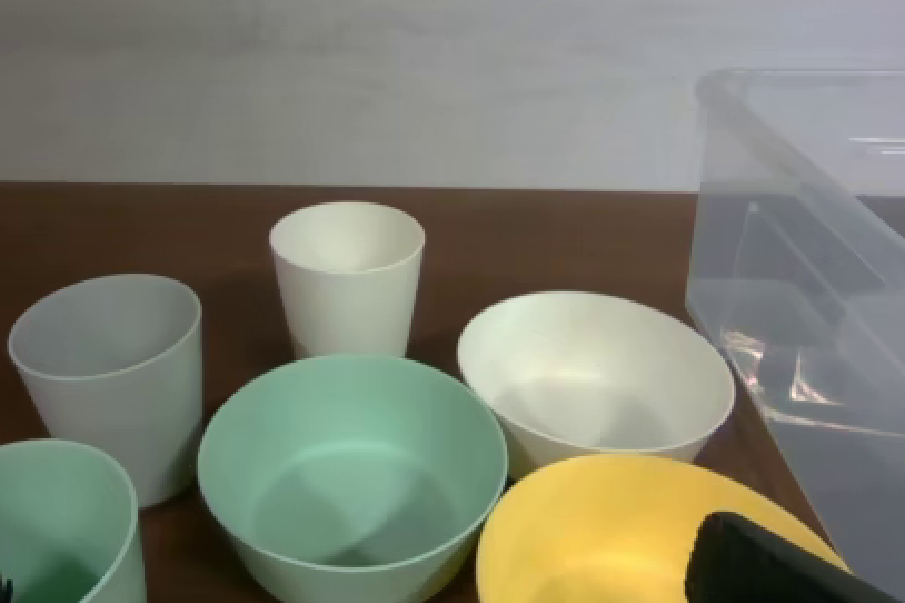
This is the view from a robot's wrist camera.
approach-axis distance from the fingertips to the yellow bowl @ (590,530):
140 mm.
forward distance from fingertips along the gripper's pointing direction to the green cup @ (354,463):
193 mm.
left/right shift for the container @ (877,277):
Right 170 mm.
forward fingertip travel left to the container @ (877,277):
141 mm.
gripper lateral delta to the yellow bowl @ (590,530):
Right 92 mm.
